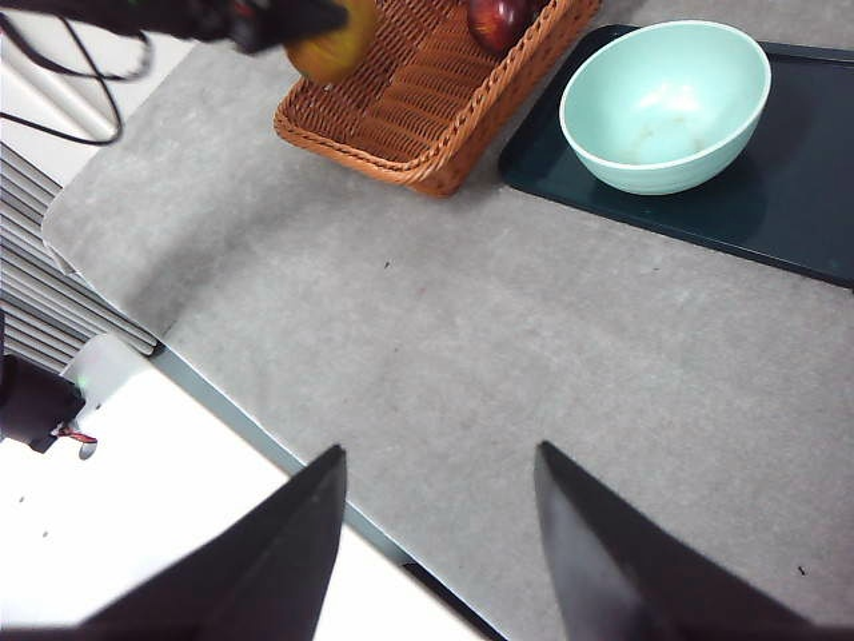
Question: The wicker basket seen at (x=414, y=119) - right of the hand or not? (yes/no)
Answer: No

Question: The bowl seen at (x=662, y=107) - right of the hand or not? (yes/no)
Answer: Yes

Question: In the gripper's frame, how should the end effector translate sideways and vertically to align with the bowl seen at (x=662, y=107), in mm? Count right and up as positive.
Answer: [154, 57]

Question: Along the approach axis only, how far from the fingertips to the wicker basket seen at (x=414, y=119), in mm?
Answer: 441

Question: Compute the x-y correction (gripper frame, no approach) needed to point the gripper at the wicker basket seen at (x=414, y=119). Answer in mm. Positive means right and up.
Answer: [-20, 45]

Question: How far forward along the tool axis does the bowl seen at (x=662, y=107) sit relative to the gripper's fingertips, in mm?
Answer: 334

